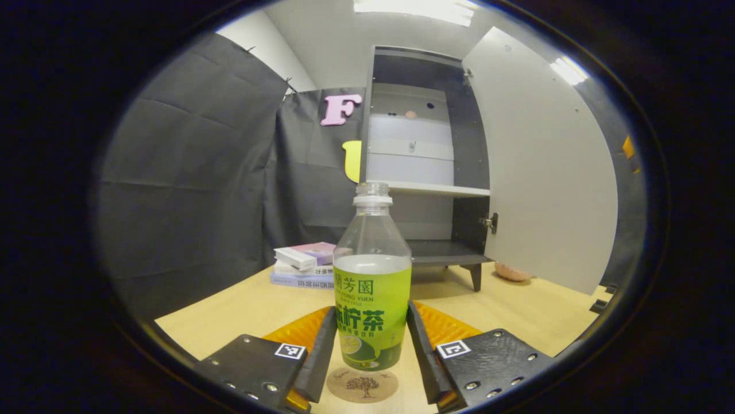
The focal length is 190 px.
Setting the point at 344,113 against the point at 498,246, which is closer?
the point at 498,246

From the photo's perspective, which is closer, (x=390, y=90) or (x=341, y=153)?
(x=390, y=90)

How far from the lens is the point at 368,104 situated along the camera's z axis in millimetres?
409

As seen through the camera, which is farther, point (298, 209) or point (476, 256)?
point (298, 209)

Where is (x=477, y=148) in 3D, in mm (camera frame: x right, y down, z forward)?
(351, -216, 479)

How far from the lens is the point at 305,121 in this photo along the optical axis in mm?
1118

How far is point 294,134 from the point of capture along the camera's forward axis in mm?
1083

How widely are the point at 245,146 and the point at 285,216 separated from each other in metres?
0.543

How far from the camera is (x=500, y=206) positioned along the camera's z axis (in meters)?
0.365

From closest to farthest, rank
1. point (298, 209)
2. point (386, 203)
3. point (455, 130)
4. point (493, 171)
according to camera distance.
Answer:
1. point (386, 203)
2. point (493, 171)
3. point (455, 130)
4. point (298, 209)

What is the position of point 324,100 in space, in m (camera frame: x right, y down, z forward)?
(-0.327, -0.943, 1.156)

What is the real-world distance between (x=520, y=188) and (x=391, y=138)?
53.2cm

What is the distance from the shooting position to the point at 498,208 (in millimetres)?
373

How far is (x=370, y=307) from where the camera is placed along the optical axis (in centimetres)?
10.4

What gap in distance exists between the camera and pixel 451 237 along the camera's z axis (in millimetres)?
678

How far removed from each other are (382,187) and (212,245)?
0.923 metres

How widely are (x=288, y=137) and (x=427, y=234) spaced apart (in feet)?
3.502

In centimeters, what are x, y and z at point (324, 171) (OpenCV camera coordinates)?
(-25.3, -25.2, 105.1)

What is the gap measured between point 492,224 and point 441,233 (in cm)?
30.3

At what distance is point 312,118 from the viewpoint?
1123 mm

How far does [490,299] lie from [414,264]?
0.276 meters

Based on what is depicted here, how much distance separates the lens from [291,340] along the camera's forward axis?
77 millimetres

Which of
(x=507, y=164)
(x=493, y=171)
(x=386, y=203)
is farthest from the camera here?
(x=493, y=171)
